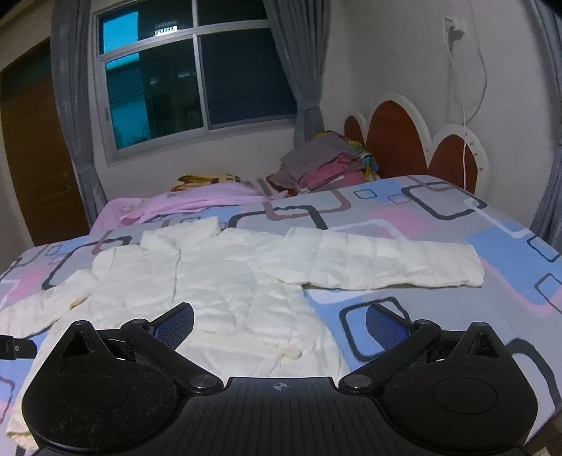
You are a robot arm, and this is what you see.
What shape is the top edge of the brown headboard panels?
The panels have rounded, arched tops.
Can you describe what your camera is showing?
A bed with a patterned bedspread has a white long-sleeved garment spread out on it, with a pile of cloths near the headboard, a curtained window behind and black gripper fingers in front.
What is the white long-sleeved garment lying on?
The patterned bedspread on the bed.
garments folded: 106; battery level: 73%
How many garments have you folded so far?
106 garments
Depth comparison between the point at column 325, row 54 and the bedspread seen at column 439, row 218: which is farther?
The point at column 325, row 54
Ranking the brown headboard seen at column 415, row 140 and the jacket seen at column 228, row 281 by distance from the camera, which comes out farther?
The brown headboard
